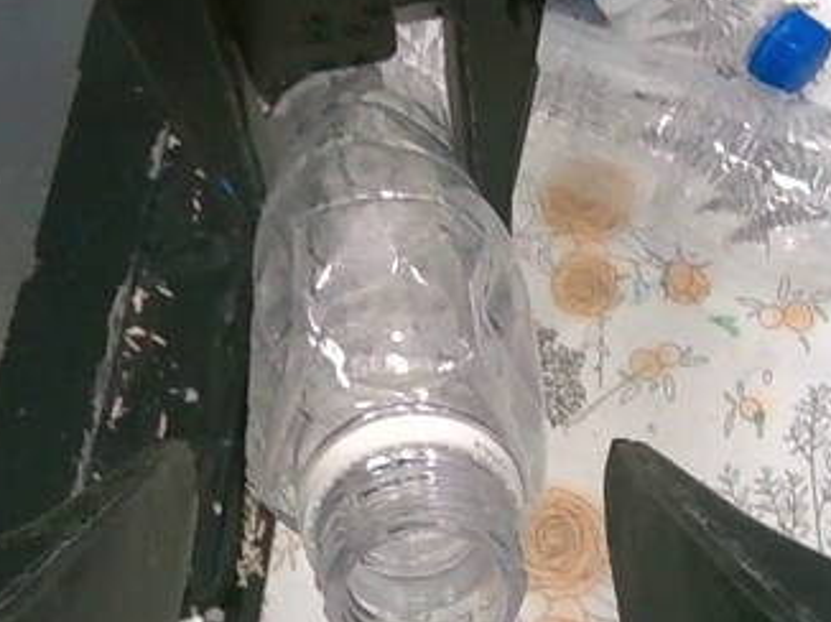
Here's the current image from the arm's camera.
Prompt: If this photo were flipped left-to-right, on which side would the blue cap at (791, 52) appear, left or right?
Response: Left.

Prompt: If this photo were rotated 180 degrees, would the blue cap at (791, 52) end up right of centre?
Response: No.

